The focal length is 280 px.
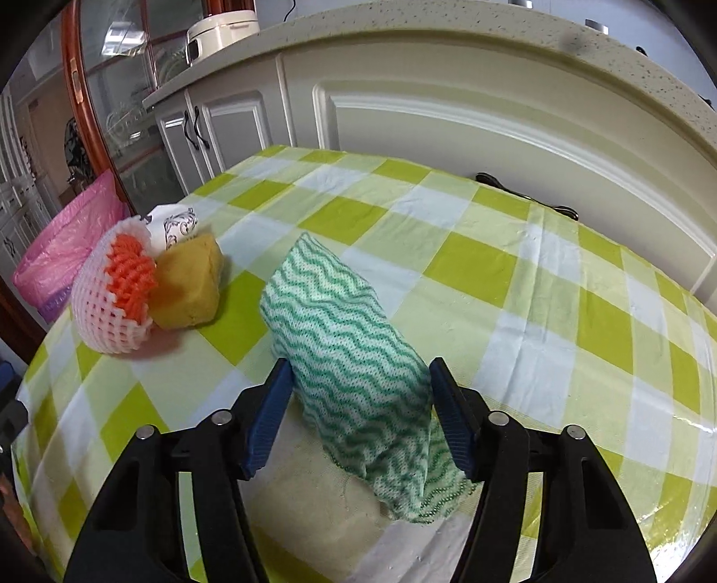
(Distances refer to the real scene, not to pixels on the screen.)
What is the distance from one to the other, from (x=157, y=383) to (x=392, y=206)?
229 millimetres

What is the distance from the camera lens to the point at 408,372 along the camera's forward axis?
0.347 ft

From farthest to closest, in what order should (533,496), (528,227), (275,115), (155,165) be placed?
1. (155,165)
2. (275,115)
3. (528,227)
4. (533,496)

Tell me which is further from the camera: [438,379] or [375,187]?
[375,187]

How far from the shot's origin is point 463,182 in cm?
26.0

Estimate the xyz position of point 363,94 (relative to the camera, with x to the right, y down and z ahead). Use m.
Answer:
(0.002, -0.259, 0.288)

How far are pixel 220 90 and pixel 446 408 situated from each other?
0.647 meters

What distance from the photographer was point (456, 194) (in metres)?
0.242

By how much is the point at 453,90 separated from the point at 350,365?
293 millimetres

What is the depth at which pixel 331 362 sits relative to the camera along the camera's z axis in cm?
10.8

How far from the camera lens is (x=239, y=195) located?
0.276 metres

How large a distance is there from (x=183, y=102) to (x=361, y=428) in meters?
0.831

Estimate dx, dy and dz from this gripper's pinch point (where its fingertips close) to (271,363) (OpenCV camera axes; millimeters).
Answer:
(-50, 0, 14)

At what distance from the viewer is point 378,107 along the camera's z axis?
0.951 ft

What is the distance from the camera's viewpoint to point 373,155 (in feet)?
1.024

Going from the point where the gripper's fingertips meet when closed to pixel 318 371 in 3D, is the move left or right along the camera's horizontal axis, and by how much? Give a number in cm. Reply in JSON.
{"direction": "left", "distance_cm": 1.8}

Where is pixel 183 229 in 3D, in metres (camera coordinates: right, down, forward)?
(-0.145, -0.054, 0.187)

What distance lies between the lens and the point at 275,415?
9.3 cm

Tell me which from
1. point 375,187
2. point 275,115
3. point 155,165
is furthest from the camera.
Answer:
point 155,165

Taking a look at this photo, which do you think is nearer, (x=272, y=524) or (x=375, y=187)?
(x=272, y=524)

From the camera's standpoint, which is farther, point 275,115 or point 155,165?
point 155,165

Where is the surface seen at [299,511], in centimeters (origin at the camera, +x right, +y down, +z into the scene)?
(-2.7, 9.5, 9.3)

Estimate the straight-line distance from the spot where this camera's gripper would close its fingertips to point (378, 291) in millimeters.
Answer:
57

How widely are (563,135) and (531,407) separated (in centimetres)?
25.6

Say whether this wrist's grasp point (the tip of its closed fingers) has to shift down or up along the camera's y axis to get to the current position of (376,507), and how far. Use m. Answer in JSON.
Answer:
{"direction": "down", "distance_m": 0.054}

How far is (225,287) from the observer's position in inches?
7.19

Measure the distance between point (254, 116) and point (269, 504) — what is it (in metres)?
0.563
